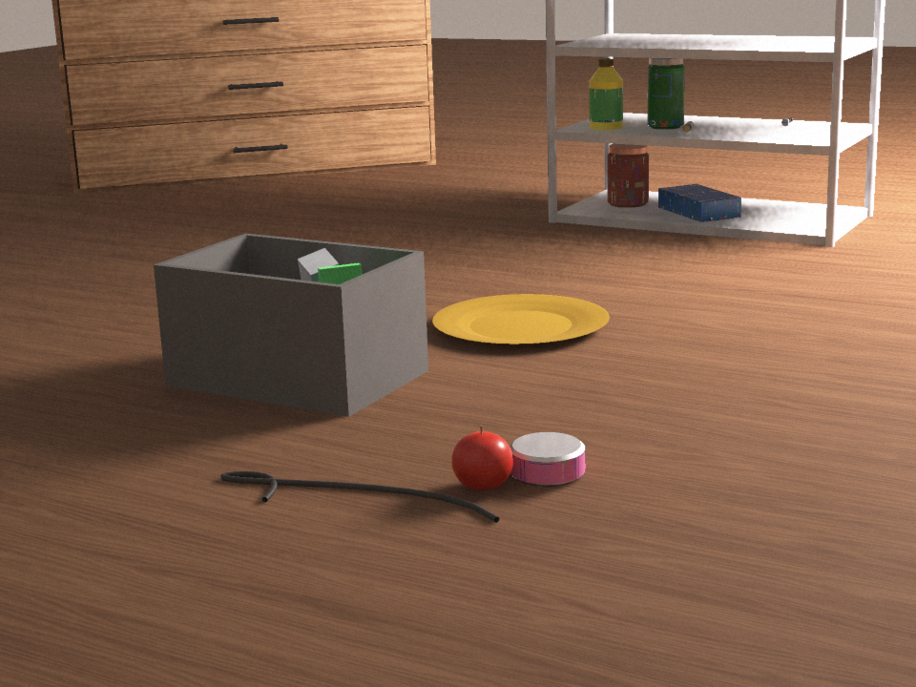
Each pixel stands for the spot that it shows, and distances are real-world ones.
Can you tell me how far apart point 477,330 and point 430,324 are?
8.8cm

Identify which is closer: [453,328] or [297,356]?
[297,356]

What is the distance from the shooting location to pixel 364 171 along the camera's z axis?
344.6 centimetres

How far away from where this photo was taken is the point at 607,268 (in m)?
2.456

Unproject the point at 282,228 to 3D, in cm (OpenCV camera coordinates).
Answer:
(-35.5, -23.3, 285.3)

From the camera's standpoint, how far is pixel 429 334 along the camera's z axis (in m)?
2.113

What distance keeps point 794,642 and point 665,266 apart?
131.0 centimetres

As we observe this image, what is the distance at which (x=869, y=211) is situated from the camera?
9.109 ft

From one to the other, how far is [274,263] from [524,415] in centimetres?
47.4

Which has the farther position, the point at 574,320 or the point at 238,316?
the point at 574,320

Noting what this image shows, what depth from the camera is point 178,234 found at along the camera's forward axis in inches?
111.56

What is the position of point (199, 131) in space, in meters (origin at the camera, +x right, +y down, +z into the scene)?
(-0.608, -0.500, 3.314)

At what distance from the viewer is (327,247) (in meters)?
1.961

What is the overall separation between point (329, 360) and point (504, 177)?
5.275 ft

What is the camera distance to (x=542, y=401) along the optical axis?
1.813 m

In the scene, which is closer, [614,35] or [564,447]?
[564,447]

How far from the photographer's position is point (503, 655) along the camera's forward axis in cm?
120.2

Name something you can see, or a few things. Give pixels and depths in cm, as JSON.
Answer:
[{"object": "plate", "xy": [520, 319], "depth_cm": 216.0}]
